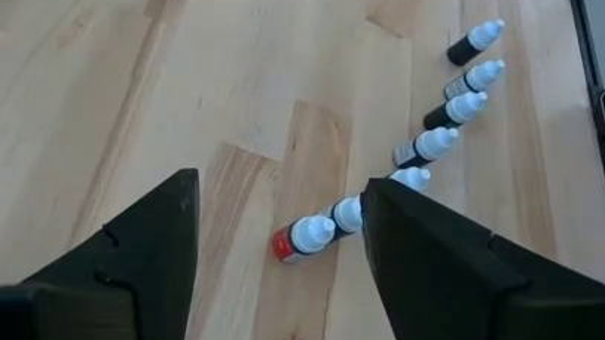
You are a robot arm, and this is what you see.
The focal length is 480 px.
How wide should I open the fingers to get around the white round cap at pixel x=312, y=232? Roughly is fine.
I'd say 2 centimetres.

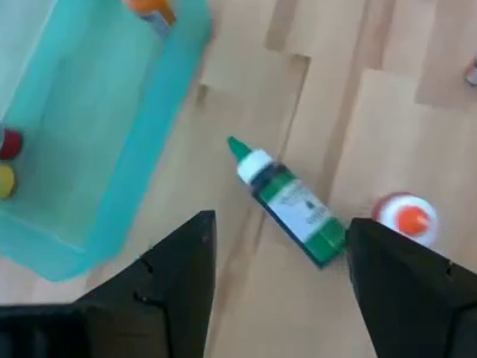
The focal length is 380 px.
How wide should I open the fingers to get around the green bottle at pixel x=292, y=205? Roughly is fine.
I'd say 3 centimetres.

